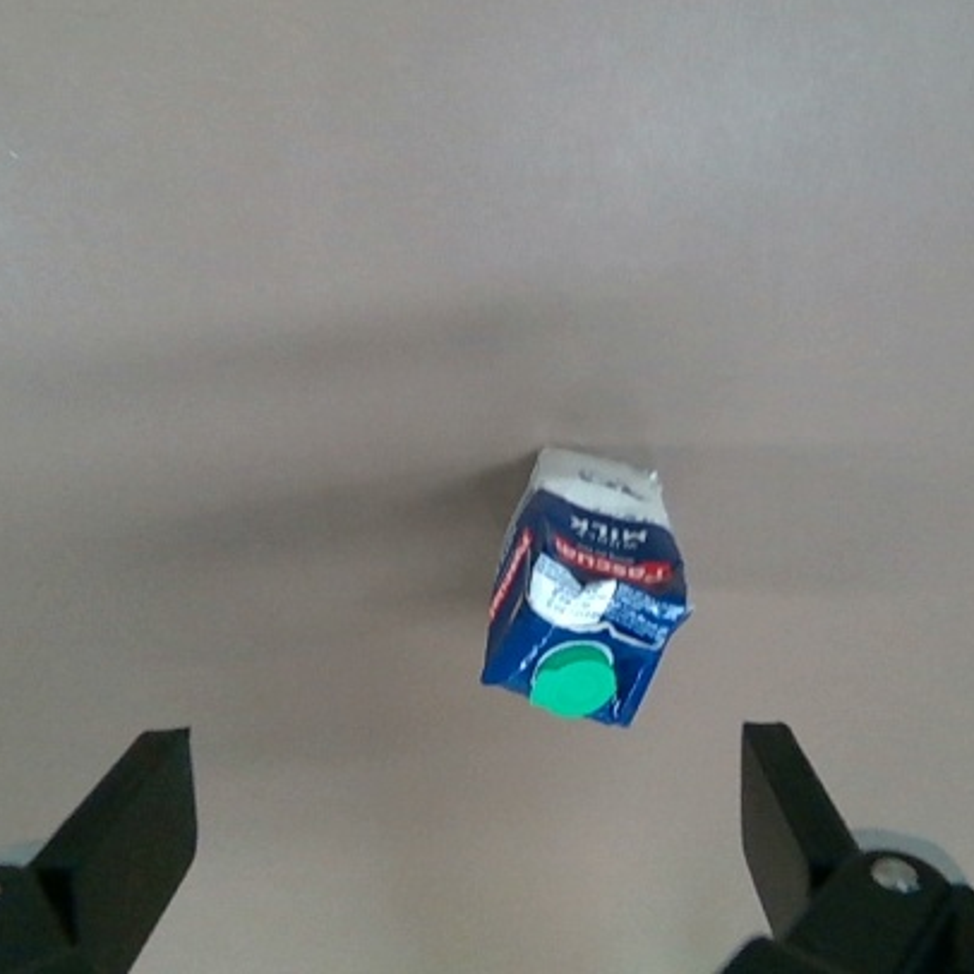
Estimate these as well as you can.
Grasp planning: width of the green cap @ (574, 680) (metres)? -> 0.034 metres.
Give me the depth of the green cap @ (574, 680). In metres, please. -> 0.382 metres.
